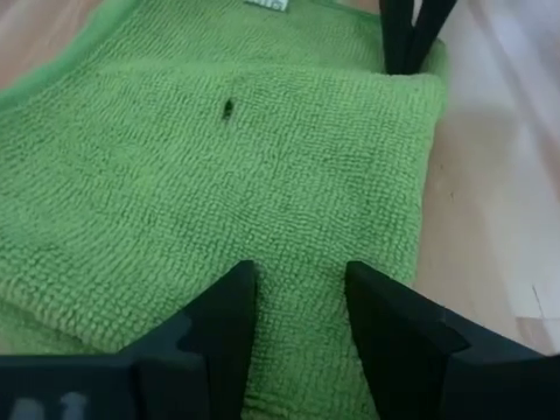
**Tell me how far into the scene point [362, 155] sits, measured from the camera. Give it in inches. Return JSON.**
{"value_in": 4.5}

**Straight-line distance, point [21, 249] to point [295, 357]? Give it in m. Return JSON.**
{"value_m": 0.072}

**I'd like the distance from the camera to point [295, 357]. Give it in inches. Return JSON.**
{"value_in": 3.5}

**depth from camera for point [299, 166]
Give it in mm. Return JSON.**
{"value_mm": 116}

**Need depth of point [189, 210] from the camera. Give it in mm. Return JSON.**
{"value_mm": 106}

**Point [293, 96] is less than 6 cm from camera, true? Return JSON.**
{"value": false}

